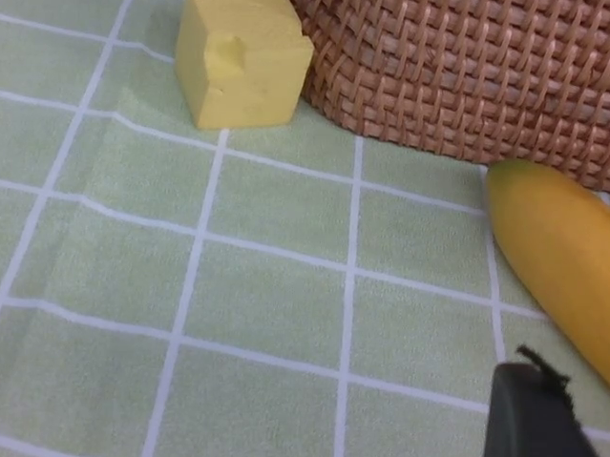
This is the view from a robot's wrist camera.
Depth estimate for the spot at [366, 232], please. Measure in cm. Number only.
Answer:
27.5
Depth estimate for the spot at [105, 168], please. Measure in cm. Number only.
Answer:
26.2
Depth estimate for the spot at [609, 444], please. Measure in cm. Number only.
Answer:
24.6
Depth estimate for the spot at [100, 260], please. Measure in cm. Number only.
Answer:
23.9
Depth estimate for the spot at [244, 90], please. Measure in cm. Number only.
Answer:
27.7
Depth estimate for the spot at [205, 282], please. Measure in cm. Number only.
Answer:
24.4
